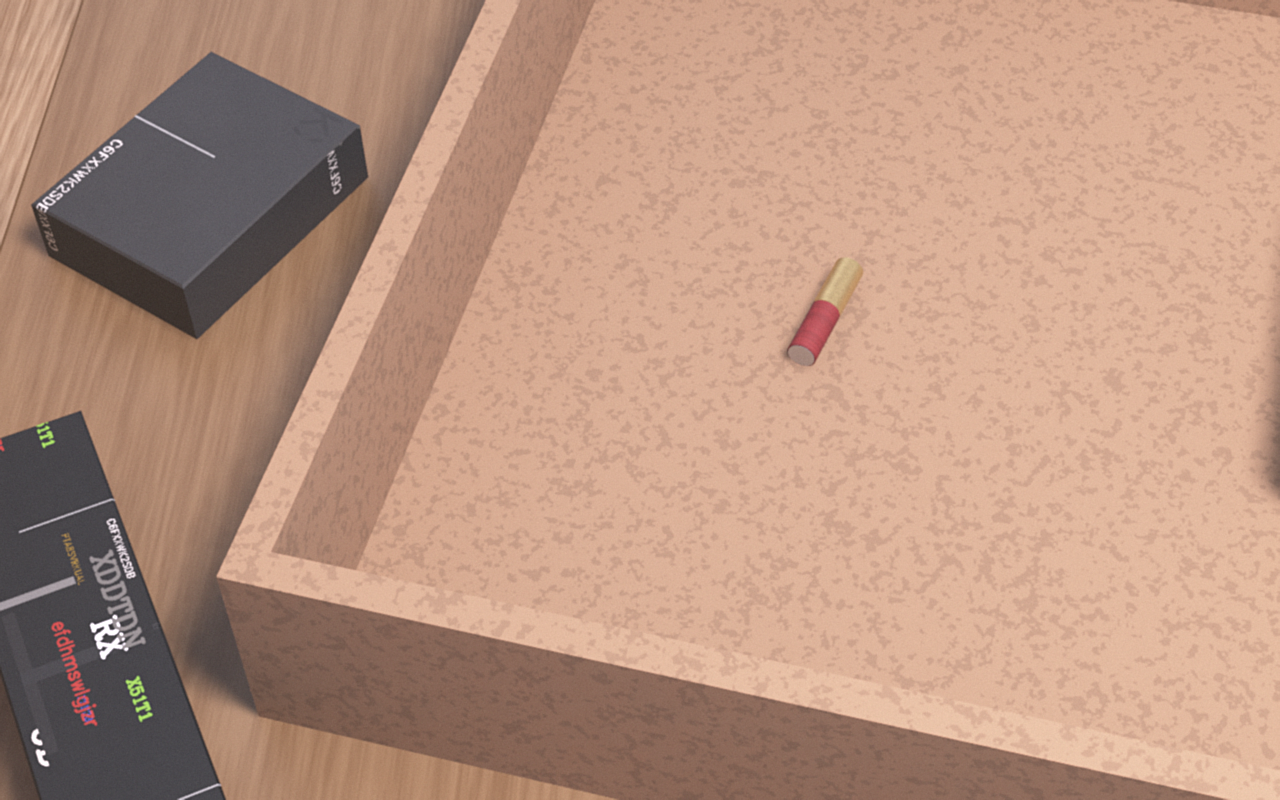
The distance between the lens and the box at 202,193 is 75 cm.
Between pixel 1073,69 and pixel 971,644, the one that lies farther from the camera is pixel 1073,69.
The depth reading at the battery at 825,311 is 73 cm.
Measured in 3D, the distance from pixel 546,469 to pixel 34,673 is 18 cm.
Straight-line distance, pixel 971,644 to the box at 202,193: 31 cm.
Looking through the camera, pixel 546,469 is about 71 cm away.
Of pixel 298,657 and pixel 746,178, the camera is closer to pixel 298,657.
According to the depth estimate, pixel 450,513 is 70 cm from the camera.
